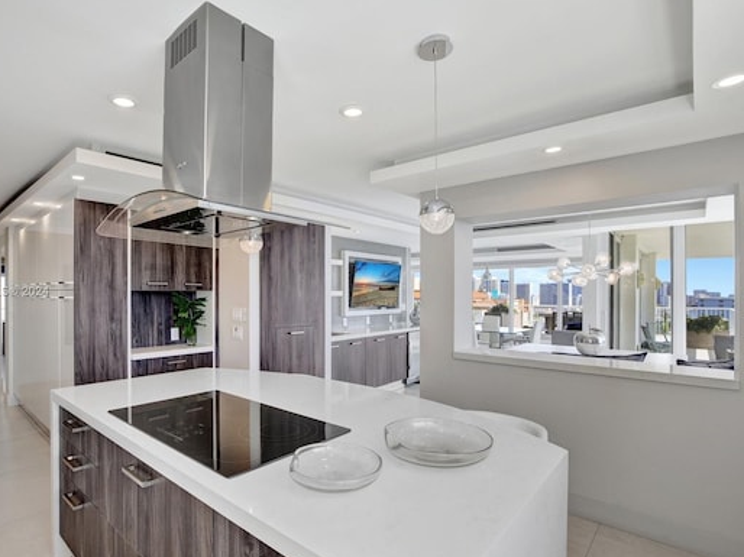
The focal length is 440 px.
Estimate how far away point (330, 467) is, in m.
1.31
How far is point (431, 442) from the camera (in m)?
1.50
